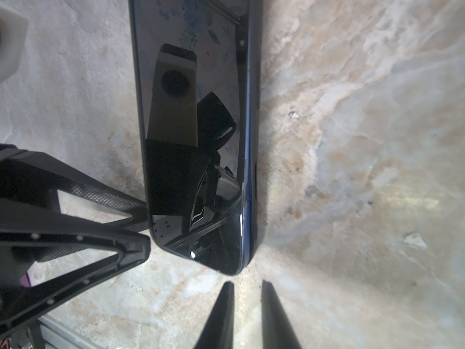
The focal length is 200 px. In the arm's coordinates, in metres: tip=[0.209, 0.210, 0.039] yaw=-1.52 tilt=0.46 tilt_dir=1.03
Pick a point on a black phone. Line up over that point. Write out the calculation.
Black phone: at (197, 216)
Going straight down, the gripper lands at: (263, 258)
Error right in the image ~ -0.035 m
Error up in the image ~ 0.025 m
Image right, in the arm's axes = (cos(yaw), sin(yaw)) = (cos(-1.52), sin(-1.52)) = (0.051, -0.999)
Image up, in the arm's axes = (-sin(yaw), cos(yaw)) = (0.999, 0.051)
Move = error right * image right + error up * image up = -0.035 * (0.051, -0.999) + 0.025 * (0.999, 0.051) = (0.023, 0.036) m
Goal = tip + move = (0.209, 0.210) + (0.023, 0.036) = (0.232, 0.246) m
Distance to move = sqrt(0.023**2 + 0.036**2) = 0.043 m
Lined up before moving (within 0.02 m)? 0.043 >= 0.02, so no
